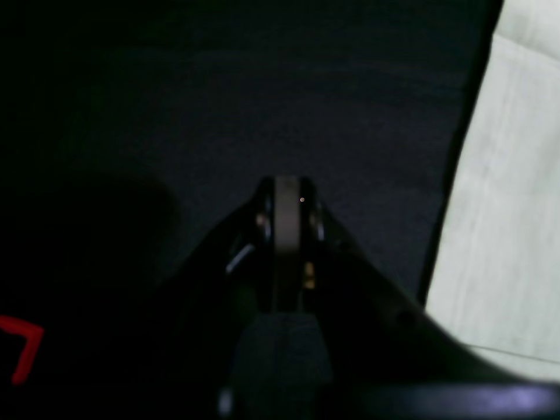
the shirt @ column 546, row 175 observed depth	0.18 metres.
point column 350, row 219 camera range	0.18 metres.
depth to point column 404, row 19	0.19 metres.
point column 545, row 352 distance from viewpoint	0.16 metres.
